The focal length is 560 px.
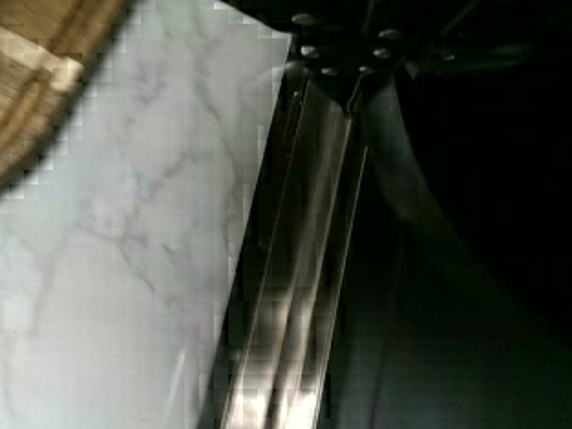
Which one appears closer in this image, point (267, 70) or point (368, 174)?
point (368, 174)

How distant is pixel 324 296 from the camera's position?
20.2 cm

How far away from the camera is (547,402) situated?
228mm

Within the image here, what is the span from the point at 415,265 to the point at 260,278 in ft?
0.200

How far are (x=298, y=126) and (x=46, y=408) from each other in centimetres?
14.4

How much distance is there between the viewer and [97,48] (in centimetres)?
22.7

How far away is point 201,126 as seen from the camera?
9.70 inches

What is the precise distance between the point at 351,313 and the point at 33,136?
137 millimetres

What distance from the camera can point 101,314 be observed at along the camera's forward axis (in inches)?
8.75

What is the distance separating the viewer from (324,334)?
20.0 cm

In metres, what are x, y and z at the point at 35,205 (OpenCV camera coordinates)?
(-0.100, -0.004, 0.222)

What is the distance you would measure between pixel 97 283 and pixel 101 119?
0.069m

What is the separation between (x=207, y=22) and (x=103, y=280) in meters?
0.124

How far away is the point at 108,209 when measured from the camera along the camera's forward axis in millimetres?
230

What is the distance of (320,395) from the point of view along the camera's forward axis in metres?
0.196

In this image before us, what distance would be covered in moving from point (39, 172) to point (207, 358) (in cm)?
10.2

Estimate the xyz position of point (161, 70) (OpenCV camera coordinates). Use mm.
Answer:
(-55, -64, 246)

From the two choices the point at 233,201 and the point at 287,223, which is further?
the point at 233,201

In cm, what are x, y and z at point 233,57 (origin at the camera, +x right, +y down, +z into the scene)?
(-2.4, -7.2, 25.5)

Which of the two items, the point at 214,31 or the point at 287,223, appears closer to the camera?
the point at 287,223

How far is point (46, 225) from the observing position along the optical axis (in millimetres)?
222
